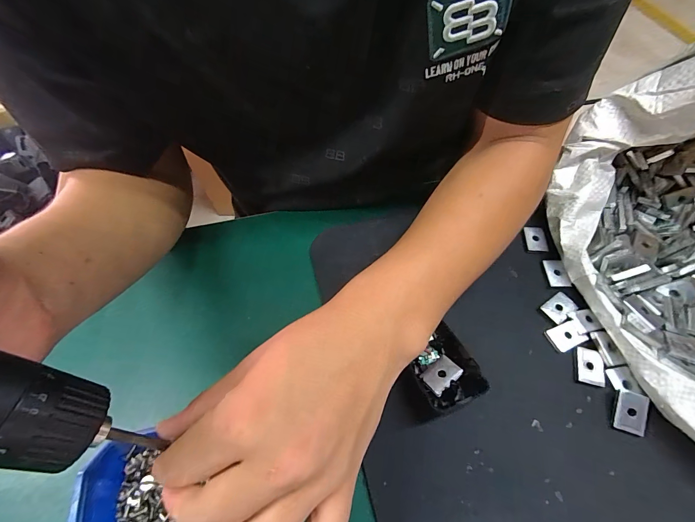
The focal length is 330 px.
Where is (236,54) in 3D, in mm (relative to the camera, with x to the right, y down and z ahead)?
(-67, -125, 197)

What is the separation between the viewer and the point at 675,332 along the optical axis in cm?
24.9

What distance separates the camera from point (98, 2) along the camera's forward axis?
167 millimetres

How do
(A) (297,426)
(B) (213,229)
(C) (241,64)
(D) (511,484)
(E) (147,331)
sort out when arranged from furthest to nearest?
1. (B) (213,229)
2. (E) (147,331)
3. (D) (511,484)
4. (C) (241,64)
5. (A) (297,426)

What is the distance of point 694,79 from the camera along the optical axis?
241mm

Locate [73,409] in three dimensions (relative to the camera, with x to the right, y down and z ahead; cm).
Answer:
(-10.5, 5.6, 12.4)

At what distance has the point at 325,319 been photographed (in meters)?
0.172

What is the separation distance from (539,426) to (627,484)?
0.061 metres

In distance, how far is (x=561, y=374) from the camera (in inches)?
10.39

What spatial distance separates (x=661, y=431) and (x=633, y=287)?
0.108 m

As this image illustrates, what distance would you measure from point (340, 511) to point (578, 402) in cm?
21.2

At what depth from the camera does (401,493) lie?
0.755ft

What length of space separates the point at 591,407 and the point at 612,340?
0.055 m

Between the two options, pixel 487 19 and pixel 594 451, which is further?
pixel 594 451

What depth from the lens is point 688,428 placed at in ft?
0.732

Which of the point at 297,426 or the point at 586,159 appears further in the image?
the point at 586,159

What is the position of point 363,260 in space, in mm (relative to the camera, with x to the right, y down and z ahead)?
(16, -1, 322)

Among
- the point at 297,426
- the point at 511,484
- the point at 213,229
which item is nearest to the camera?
the point at 297,426

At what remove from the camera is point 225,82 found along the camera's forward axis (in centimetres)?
21.5

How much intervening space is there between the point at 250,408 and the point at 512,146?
238 millimetres

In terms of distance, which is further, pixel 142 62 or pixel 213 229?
pixel 213 229

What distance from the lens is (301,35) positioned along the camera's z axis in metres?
0.186

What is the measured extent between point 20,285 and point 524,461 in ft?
1.031
